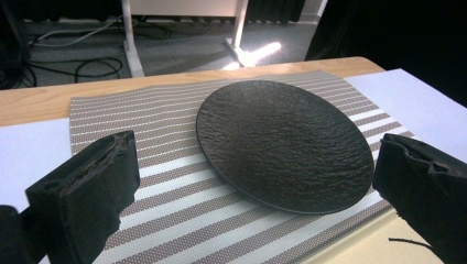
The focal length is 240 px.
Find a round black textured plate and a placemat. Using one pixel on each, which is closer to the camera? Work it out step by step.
Round black textured plate: at (285, 147), depth ~ 28.3 cm
Placemat: at (192, 222), depth ~ 20.7 cm
Compare the depths: 20.7 < 28.3
Answer: placemat
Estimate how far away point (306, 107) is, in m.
0.337
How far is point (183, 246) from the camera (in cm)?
19.2
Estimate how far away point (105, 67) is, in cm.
142.7
